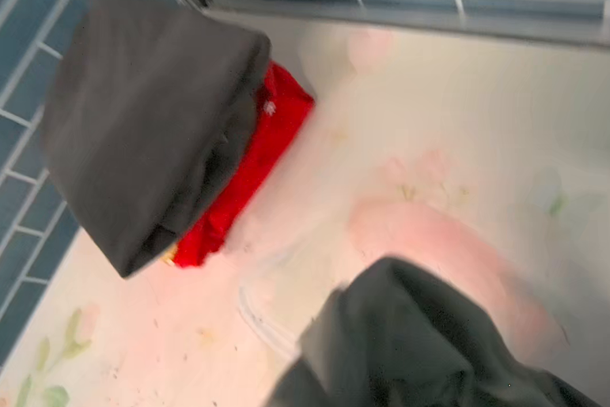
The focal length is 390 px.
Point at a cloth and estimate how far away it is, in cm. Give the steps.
Position in the image: (286, 105)
Edges: (198, 265), (294, 79)
Apparent size = √((294 - 198)² + (265 - 79)²) = 209 px
Real size ≈ 19.5 cm
Depth = focal length × real size / apparent size = 390 × 19.5 / 209 = 36.4 cm
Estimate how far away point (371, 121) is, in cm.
36.8
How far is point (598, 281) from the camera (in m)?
0.246
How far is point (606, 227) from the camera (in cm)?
25.4
